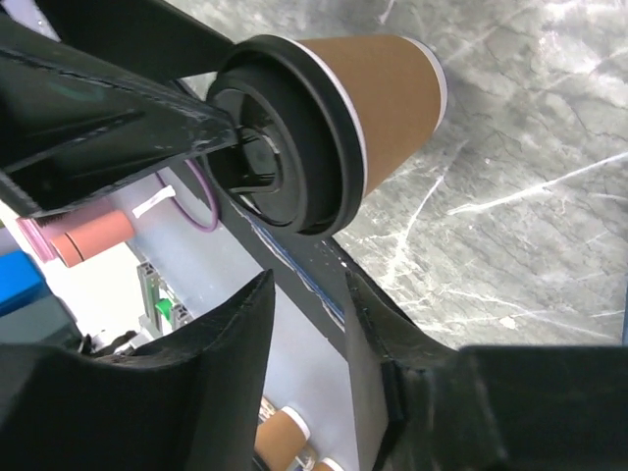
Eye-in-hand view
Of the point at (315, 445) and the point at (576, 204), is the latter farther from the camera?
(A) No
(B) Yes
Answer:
(A) No
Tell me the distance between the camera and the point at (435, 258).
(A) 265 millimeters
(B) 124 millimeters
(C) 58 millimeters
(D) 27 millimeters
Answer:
(A) 265 millimeters
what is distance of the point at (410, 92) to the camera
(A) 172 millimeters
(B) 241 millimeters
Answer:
(A) 172 millimeters
